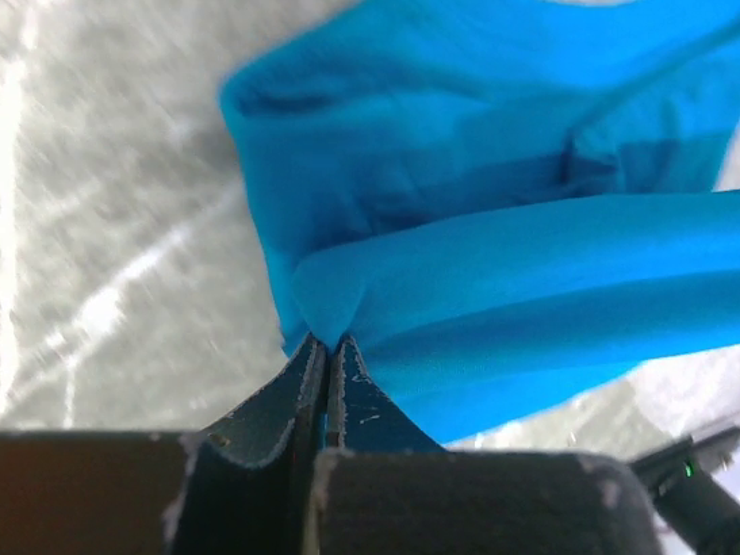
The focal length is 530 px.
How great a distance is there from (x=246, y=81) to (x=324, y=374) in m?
0.09

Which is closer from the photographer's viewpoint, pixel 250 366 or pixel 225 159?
pixel 225 159

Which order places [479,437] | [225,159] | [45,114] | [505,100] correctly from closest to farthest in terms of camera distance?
[45,114] → [225,159] → [505,100] → [479,437]

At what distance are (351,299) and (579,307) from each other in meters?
0.08

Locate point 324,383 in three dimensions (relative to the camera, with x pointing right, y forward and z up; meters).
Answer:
(-0.009, 0.105, -0.021)

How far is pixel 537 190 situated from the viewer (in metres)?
0.22

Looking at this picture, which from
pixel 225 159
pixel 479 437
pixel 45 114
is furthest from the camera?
pixel 479 437

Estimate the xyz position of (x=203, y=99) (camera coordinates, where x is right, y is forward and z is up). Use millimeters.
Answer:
(-48, 151, 51)

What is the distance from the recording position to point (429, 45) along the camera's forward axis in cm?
17.1

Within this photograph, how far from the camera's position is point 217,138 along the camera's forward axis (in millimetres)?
159

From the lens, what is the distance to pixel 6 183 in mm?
140

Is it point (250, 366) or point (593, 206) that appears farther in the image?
point (250, 366)

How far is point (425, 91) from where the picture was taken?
18.0 cm

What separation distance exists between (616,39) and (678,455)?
0.44 meters

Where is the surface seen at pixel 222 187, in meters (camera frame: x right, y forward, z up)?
(-0.047, 0.169, 0.029)

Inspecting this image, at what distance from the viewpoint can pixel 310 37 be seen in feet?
0.51

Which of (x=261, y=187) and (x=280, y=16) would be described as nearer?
(x=280, y=16)

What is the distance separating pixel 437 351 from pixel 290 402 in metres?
0.08

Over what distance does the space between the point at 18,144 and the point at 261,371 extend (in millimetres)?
122

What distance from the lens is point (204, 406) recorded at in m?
0.22

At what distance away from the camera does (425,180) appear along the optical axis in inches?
7.75

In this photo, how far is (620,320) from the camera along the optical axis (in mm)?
187

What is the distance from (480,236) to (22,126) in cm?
13.3
